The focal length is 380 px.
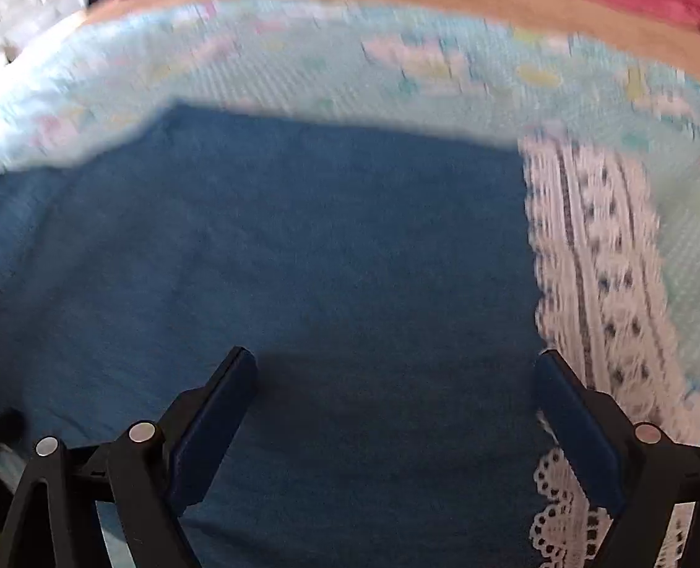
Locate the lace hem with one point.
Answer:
(597, 279)

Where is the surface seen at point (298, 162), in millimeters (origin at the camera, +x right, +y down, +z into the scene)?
(-27, -62, 186)

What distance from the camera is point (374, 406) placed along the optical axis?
11.9cm

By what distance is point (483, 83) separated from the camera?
243 millimetres

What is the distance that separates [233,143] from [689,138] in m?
0.333

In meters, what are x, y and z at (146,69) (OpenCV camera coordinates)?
(-0.234, -0.227, 0.327)

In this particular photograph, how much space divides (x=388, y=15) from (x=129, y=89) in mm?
282

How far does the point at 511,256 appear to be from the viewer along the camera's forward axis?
0.143m

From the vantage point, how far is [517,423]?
10.9 cm

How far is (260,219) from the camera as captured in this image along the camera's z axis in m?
0.167

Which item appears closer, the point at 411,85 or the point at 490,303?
the point at 490,303

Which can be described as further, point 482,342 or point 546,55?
point 546,55

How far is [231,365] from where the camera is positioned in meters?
0.106

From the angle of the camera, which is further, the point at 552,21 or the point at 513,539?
the point at 552,21

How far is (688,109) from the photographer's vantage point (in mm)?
213

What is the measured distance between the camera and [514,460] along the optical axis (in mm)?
102

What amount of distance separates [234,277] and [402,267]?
0.224ft

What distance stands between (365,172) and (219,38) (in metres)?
0.308
